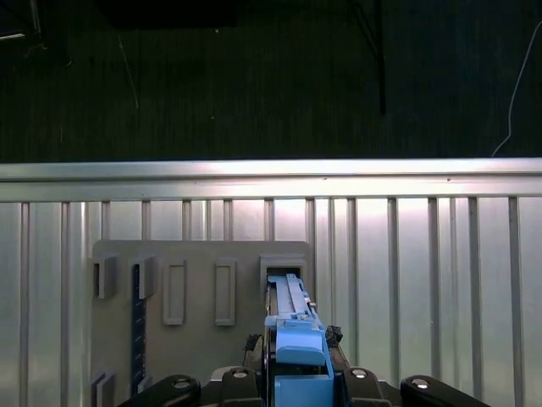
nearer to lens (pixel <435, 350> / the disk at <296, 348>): The disk at <296, 348>.
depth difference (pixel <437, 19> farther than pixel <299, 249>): 0.874 m.
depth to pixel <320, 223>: 0.324 m.
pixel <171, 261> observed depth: 0.307 m.
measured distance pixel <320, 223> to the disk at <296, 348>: 0.211 m.
